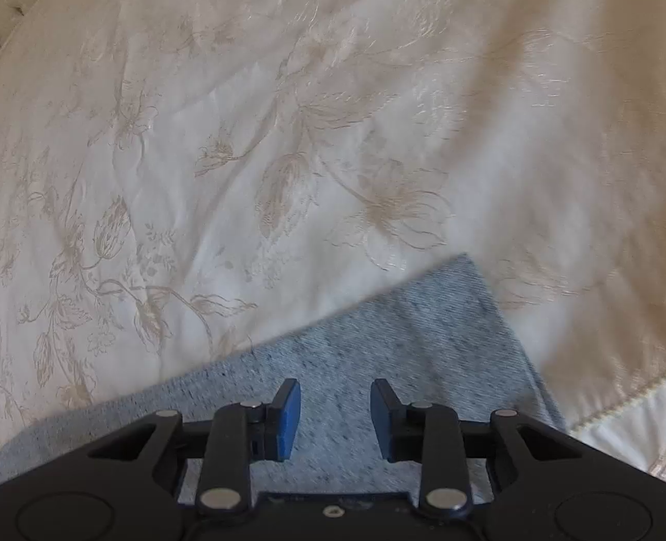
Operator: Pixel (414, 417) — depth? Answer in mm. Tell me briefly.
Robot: Close to 90 mm.
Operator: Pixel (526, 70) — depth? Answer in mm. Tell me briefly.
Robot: Close to 187 mm.
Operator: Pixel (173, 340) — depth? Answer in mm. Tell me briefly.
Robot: Close to 239 mm.
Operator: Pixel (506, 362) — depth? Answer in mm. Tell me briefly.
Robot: Close to 165 mm.
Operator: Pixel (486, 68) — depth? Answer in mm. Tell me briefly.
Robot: Close to 199 mm.
